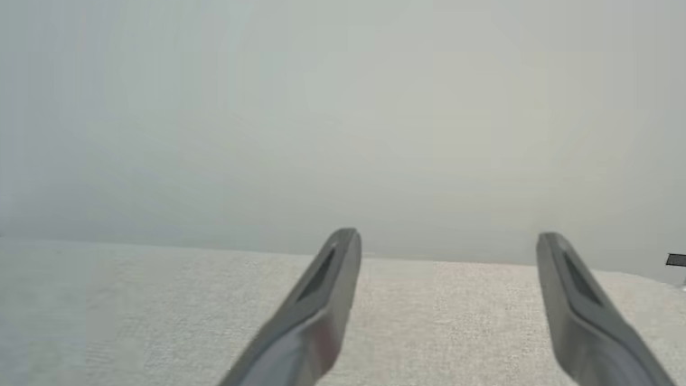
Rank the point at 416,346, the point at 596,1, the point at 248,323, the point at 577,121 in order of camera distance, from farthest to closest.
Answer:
the point at 577,121 > the point at 596,1 > the point at 248,323 > the point at 416,346

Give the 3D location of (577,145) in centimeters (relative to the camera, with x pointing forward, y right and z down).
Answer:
(51.7, 29.4, -6.0)

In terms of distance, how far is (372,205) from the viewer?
0.643m

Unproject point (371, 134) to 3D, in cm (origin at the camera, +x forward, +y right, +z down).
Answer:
(59.3, 3.8, -7.8)

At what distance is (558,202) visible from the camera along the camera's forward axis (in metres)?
0.557

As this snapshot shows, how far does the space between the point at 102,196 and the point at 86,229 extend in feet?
0.284

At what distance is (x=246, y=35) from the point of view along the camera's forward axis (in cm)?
58.3

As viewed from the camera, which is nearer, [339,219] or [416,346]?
[416,346]

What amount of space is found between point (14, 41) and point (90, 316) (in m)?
0.490

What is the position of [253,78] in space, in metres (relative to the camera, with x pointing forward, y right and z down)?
(0.607, -0.112, -0.148)

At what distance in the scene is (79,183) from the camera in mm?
780

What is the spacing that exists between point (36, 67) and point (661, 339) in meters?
0.839

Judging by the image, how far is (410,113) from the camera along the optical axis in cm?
56.4

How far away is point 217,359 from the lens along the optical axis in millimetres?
342

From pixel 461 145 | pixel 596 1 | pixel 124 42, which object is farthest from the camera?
pixel 124 42

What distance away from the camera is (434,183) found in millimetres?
598

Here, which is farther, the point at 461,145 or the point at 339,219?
the point at 339,219

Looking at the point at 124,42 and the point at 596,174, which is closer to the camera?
the point at 596,174

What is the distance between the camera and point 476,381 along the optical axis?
0.305m

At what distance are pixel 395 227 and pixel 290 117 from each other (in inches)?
8.27

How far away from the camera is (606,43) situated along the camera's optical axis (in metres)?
0.457

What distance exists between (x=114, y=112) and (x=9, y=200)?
305mm

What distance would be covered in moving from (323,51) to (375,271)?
28.6 centimetres
